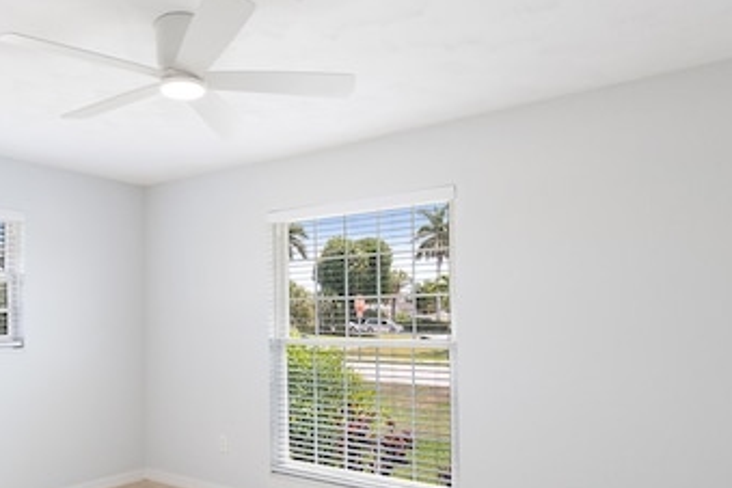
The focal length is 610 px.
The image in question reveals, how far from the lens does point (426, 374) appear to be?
11.9ft

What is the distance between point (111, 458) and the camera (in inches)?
170

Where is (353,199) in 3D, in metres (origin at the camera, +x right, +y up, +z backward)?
(-0.11, 0.26, -3.90)

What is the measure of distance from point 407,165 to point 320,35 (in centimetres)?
138

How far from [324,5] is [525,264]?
5.70 feet

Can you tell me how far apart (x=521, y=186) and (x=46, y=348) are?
322 centimetres

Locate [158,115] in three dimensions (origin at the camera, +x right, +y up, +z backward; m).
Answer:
(-1.11, 0.68, -3.20)

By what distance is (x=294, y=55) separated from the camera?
2625 mm

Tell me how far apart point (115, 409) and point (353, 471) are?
1953 mm

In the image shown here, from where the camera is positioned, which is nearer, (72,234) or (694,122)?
(694,122)

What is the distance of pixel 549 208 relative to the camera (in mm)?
3328

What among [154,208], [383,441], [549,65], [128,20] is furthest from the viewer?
[154,208]

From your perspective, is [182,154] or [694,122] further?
[182,154]

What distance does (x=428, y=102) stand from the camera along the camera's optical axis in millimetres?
3309

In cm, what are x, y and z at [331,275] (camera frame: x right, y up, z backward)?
(-25, -22, -406)

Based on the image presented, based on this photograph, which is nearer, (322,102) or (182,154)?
(322,102)

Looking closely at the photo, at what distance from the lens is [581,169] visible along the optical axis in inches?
129

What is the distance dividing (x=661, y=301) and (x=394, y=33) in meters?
1.70

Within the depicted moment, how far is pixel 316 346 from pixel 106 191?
6.73 feet

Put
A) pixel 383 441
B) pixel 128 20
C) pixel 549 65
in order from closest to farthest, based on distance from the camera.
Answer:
pixel 128 20 → pixel 549 65 → pixel 383 441

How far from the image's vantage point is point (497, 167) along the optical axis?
3.48 m

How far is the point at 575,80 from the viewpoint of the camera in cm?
314

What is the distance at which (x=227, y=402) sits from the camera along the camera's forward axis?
13.9 feet
